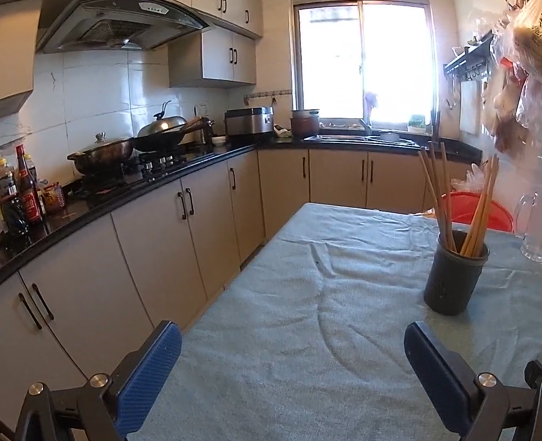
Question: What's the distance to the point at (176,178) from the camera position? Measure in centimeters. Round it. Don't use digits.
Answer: one hundred nine centimetres

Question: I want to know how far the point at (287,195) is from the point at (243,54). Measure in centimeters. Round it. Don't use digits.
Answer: one hundred twenty-three centimetres

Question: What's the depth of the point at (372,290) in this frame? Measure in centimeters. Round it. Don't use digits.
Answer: thirty-seven centimetres

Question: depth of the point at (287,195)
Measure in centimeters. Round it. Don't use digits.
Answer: one hundred seventy-nine centimetres

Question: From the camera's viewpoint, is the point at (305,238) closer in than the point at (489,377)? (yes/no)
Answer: no

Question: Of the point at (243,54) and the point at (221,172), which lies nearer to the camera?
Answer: the point at (221,172)

